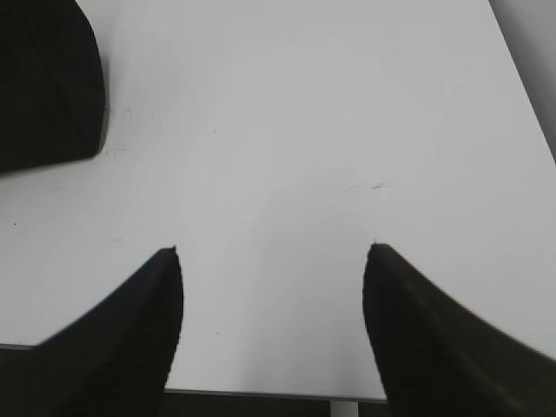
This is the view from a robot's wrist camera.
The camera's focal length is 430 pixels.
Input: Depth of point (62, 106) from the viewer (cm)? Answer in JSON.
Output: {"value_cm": 35.6}
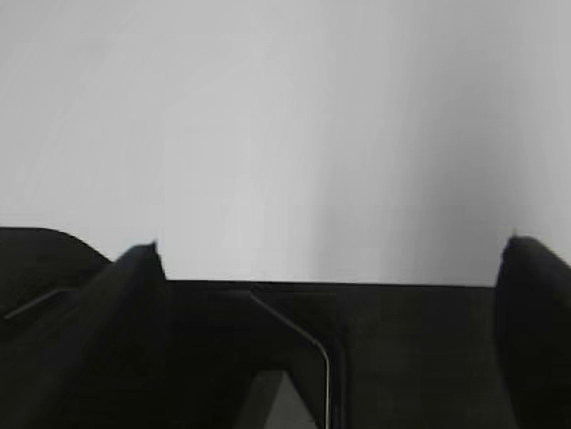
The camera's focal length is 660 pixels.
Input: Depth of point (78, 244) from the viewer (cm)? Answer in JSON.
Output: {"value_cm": 33.5}
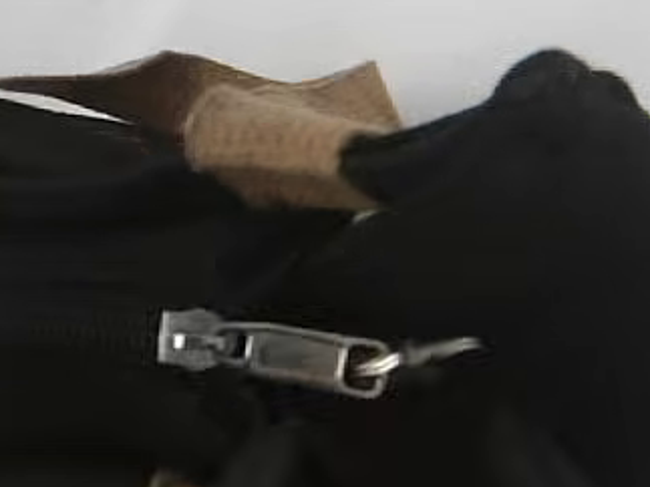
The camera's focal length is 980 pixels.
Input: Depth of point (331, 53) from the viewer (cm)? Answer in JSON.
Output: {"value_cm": 34.8}
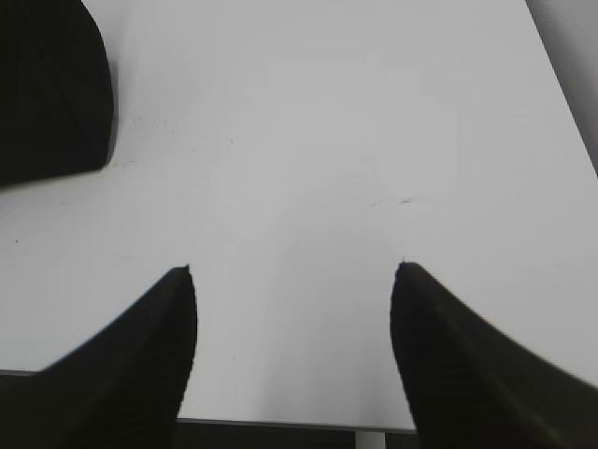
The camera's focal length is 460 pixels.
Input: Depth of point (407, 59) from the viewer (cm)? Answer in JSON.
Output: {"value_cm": 48.6}
